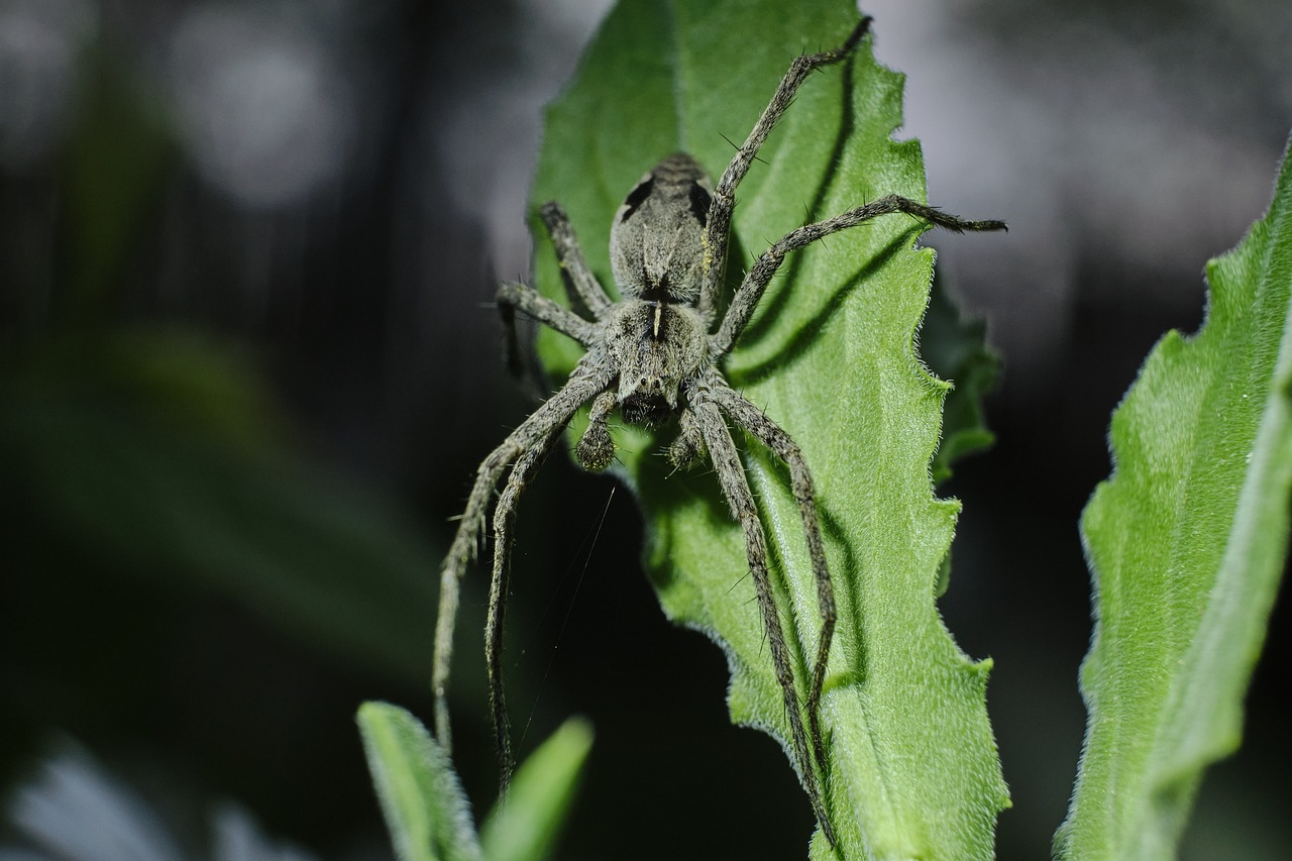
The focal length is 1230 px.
viewer distance to the spider at pixel (664, 386) (mm): 55
range to point (567, 393) (mm): 57
depth of point (1199, 372) (mm): 34
